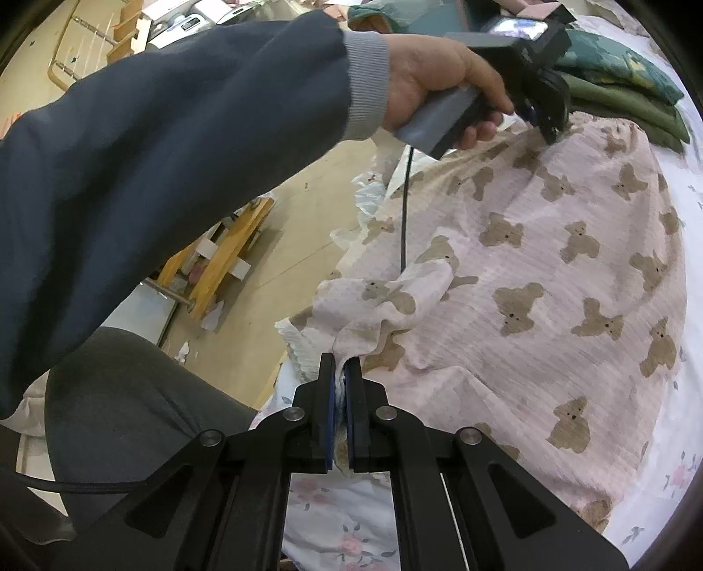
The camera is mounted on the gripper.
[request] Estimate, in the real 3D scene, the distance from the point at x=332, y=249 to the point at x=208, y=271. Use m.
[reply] 0.72
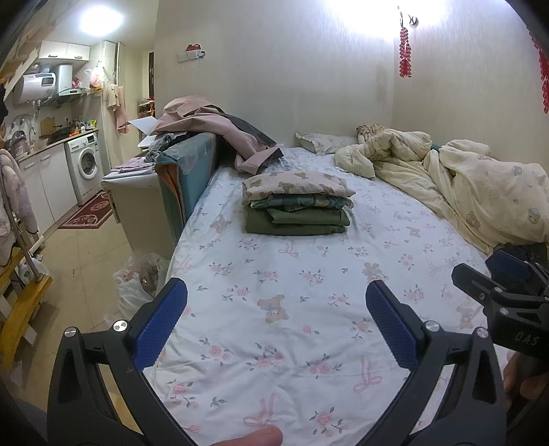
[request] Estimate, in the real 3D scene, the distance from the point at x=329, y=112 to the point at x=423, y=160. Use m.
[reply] 0.93
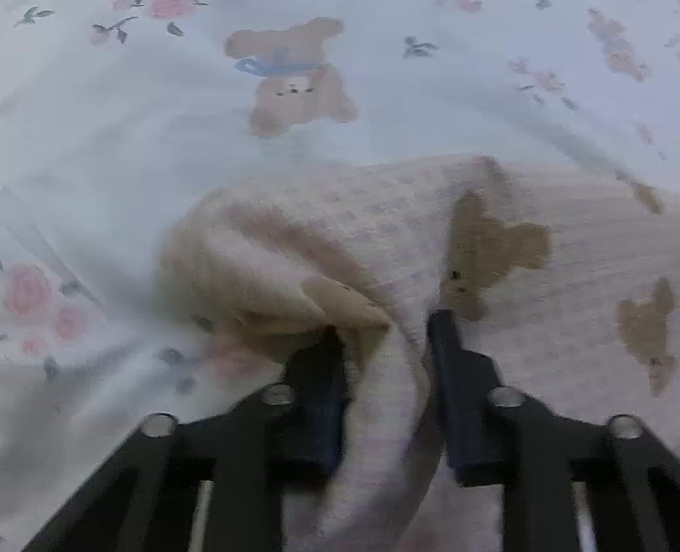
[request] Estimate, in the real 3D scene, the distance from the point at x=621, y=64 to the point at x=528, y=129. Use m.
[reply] 0.14
